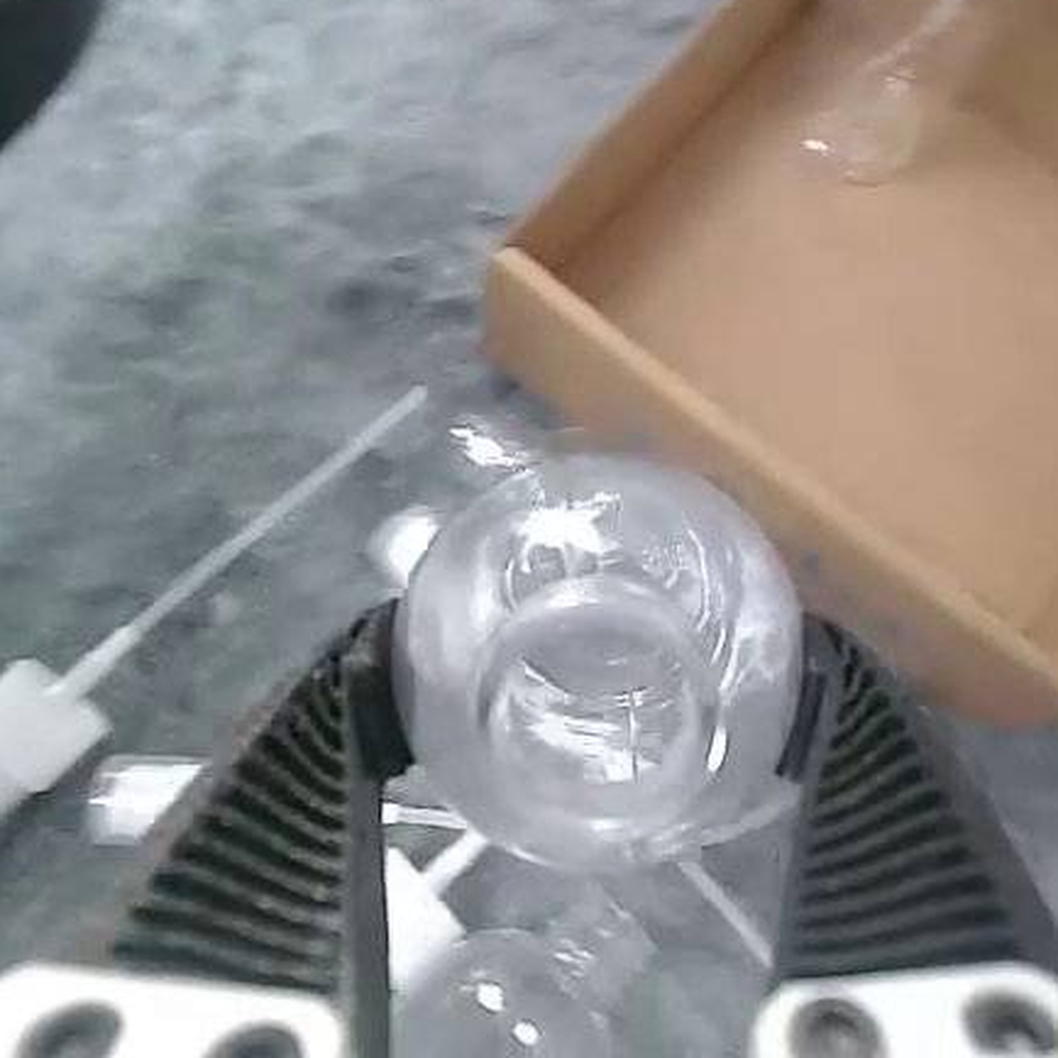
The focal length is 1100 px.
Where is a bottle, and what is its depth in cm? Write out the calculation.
Location: (599, 629)
Opposite edges: (596, 455), (596, 871)
Size in pixels = 871 - 455 = 416 px
Actual size ≈ 4.6 cm
Depth = focal length × actual size / size in pixels = 1100 × 4.6 / 416 = 12.2 cm
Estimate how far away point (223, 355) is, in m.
0.276
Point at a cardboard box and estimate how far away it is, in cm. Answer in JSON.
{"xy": [990, 379], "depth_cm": 31.9}
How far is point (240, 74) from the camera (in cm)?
30.3
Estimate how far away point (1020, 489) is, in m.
0.311
